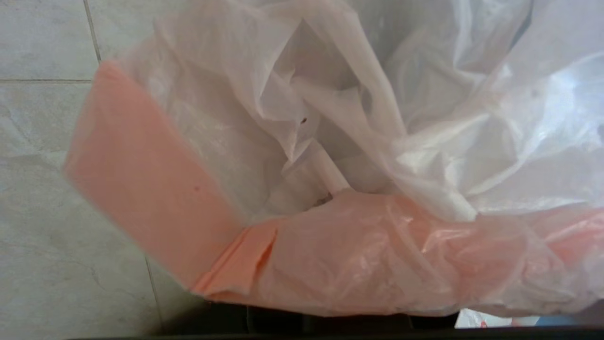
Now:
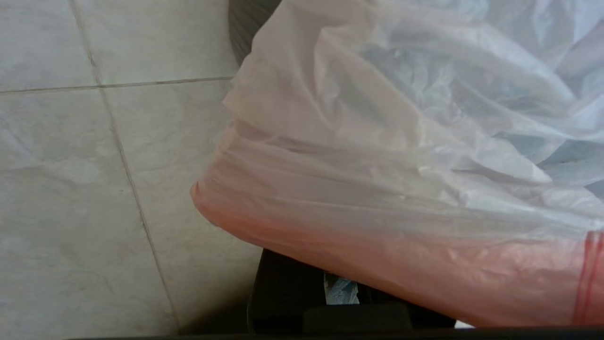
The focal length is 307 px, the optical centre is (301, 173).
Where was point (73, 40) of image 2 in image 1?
[82, 35]
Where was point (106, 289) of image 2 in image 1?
[92, 280]
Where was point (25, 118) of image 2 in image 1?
[27, 107]
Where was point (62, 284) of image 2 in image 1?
[47, 273]
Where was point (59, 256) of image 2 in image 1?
[48, 245]
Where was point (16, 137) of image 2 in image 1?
[16, 125]
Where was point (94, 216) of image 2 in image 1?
[87, 207]
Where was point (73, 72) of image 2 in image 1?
[80, 65]
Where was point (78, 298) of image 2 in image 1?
[62, 287]
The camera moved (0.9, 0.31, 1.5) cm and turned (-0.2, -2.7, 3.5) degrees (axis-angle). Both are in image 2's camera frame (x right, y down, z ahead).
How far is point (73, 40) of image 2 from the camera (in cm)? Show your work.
In image 1: (82, 35)
Lens distortion: small
Corrected for the turn = (82, 35) rotated by (0.2, 2.7, -3.5) degrees = (95, 51)
Shift in x = 95 - 73 = 22 px
Pixels from centre = 95 - 301 = -206 px
Depth = (focal length * move right - pixels from centre * move ahead) / shift = (307 * 0.9 - (-206) * 1.5) / 22 = (276.3 - (-309)) / 22 = 585.3 / 22 = 26.6 cm
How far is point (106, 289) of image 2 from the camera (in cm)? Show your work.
In image 1: (92, 280)
Lens distortion: small
Corrected for the turn = (92, 280) rotated by (0.2, 2.7, -3.5) degrees = (119, 287)
Shift in x = 119 - 106 = 13 px
Pixels from centre = 119 - 301 = -182 px
Depth = (focal length * move right - pixels from centre * move ahead) / shift = (307 * 0.9 - (-182) * 1.5) / 13 = (276.3 - (-273)) / 13 = 549.3 / 13 = 42.3 cm
